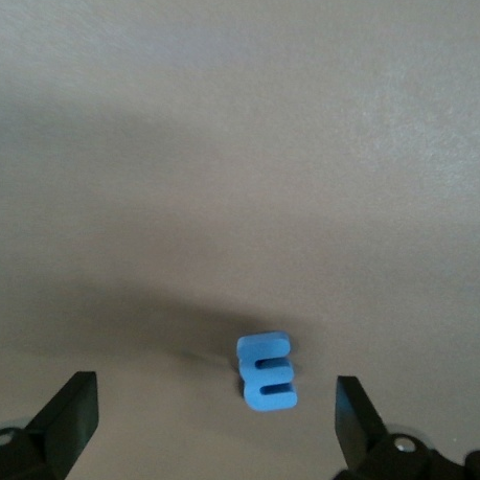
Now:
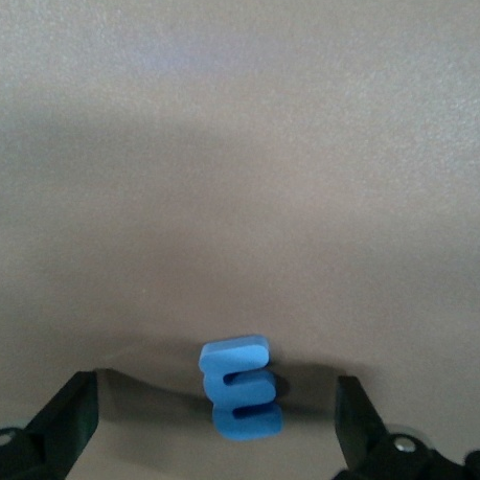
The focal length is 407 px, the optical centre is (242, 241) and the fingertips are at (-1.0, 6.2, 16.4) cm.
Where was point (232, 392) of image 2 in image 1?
[260, 375]
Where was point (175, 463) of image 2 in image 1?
[208, 419]
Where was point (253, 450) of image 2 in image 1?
[275, 416]
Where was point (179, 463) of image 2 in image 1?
[212, 419]
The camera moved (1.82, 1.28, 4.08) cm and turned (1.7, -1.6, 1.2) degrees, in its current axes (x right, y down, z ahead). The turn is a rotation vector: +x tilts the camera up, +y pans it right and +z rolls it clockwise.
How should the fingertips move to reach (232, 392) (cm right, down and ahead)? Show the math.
Match in image 1: (260, 375)
Lens distortion: small
Without the rotation = (260, 375) rotated by (-1.7, 1.6, -1.2) degrees = (275, 388)
Shift in x = 275 − 232 = 43 px
Pixels from centre = 275 − 242 = 33 px
Depth = (focal length × move right − pixels from centre × move ahead) ÷ shift = (407 × 1.82 − 33 × 4.08) ÷ 43 = (740.74 − 134.64) ÷ 43 = 606.1 ÷ 43 = 14.1 cm
Right of the camera = (x − centre x) × depth ÷ focal length = (232 − 242) × 14.1 ÷ 407 = -0.3 cm
Down from the camera = (y − centre y) × depth ÷ focal length = (392 − 241) × 14.1 ÷ 407 = 5.2 cm
Offset = (right, down, depth) − fingertips = (-0.3, 5.2, 14.1) − (-1.0, 6.2, 16.4) = (0.7, -1.0, -2.3) cm
Between the fingers? maybe
